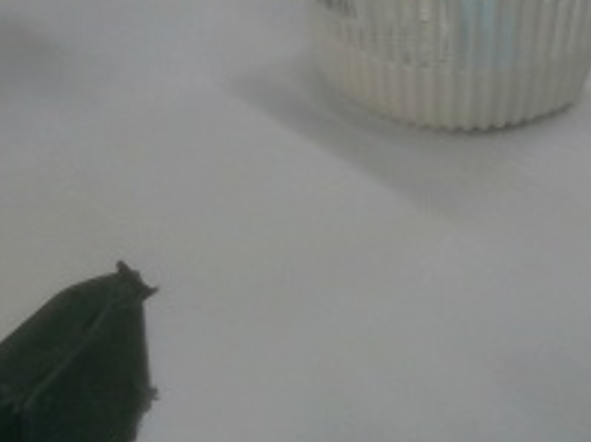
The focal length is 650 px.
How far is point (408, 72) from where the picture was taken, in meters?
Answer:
0.278
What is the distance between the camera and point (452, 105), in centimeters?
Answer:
27.9
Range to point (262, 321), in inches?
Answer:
8.6
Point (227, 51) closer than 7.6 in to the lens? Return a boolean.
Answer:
False
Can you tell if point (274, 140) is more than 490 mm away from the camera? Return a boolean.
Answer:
False
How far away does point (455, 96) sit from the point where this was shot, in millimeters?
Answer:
276
